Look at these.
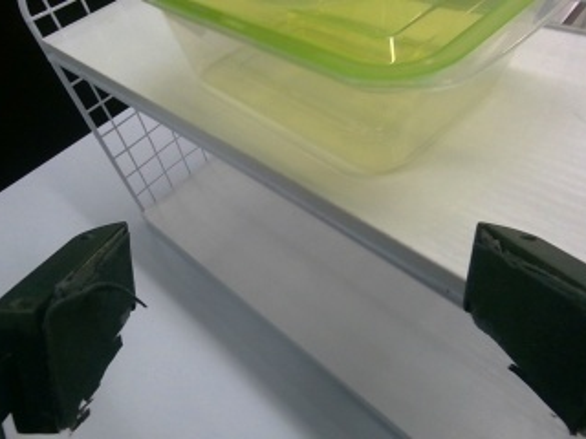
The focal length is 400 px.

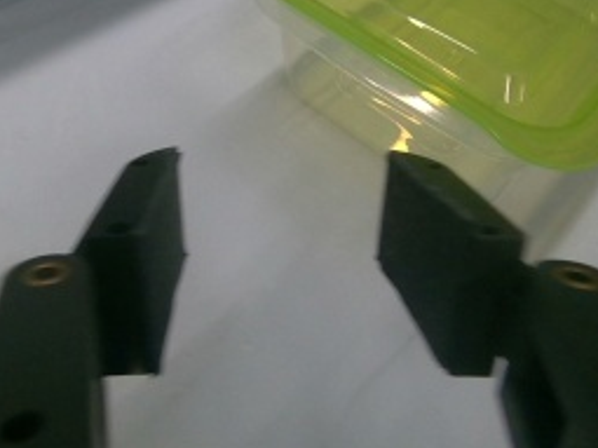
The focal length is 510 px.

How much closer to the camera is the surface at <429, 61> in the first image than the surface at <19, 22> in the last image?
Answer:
88 mm
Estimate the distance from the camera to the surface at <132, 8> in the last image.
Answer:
203 mm
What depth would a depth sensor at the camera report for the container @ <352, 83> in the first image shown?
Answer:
105 mm
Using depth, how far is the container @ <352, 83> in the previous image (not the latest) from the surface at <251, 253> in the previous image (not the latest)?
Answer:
267 mm
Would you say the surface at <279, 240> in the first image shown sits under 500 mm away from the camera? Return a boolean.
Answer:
True
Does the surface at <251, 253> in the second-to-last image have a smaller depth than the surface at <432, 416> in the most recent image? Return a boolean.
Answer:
False
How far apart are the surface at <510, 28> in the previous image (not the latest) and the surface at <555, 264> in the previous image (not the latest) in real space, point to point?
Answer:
73 mm
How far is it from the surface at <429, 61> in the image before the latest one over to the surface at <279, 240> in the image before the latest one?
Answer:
272 mm
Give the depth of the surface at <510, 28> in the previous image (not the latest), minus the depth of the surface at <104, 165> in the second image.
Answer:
-52 mm
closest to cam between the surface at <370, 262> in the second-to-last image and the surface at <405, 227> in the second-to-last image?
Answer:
The surface at <405, 227> in the second-to-last image
